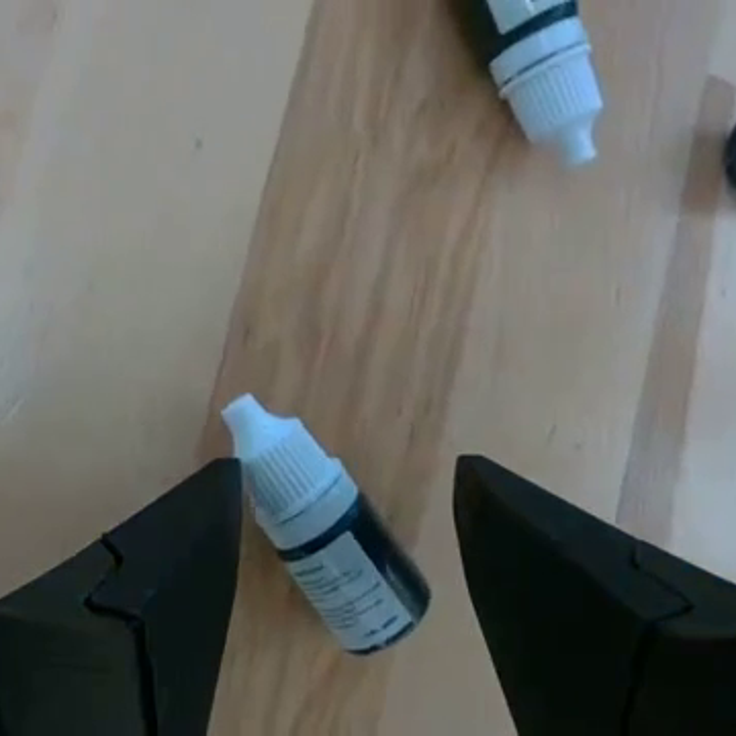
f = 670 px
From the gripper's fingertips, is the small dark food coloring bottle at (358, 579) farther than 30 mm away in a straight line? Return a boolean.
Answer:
false
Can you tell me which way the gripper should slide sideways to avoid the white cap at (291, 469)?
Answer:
right
